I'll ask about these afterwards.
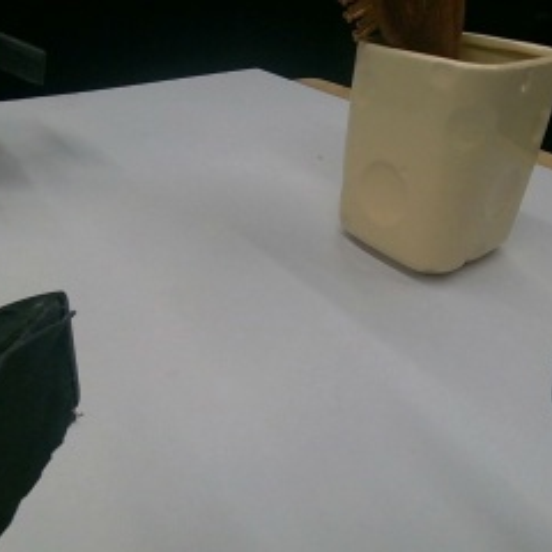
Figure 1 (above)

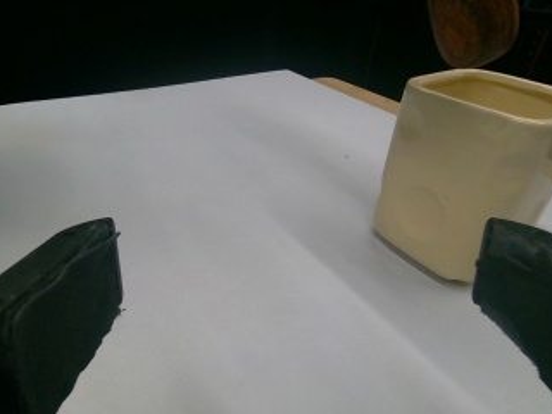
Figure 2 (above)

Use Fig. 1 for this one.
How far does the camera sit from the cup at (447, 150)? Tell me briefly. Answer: Roughly 22.2 centimetres from the viewpoint.
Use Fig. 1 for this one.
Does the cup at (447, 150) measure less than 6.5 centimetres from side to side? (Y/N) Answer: N
